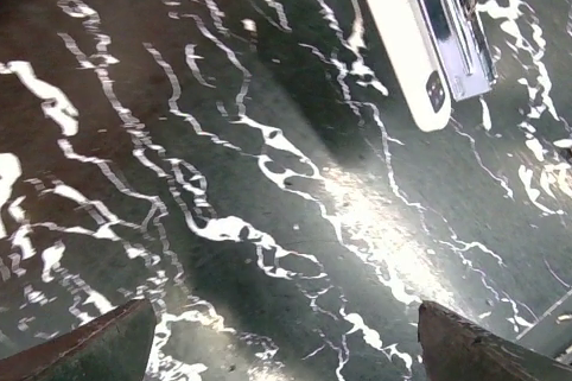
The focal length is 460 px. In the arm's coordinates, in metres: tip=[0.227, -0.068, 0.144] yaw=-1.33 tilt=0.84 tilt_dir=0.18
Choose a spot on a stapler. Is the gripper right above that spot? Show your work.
Stapler: pixel (427, 23)
Spot straight below the gripper: (271, 279)
Gap right in the picture: about 0.056 m
Gap up in the picture: about 0.107 m
Picture right, in the arm's axes = (cos(yaw), sin(yaw)) = (cos(-1.33), sin(-1.33)) = (0.238, -0.971)
Picture up, in the arm's axes = (-sin(yaw), cos(yaw)) = (0.971, 0.238)
Move = gap right * picture right + gap up * picture up = 0.056 * (0.238, -0.971) + 0.107 * (0.971, 0.238) = (0.117, -0.029) m
Target = tip + move = (0.227, -0.068) + (0.117, -0.029) = (0.344, -0.097) m
Length of the move = sqrt(0.117^2 + (-0.029)^2) = 0.121 m
Lined up (within 0.02 m)? 0.121 >= 0.02, so no
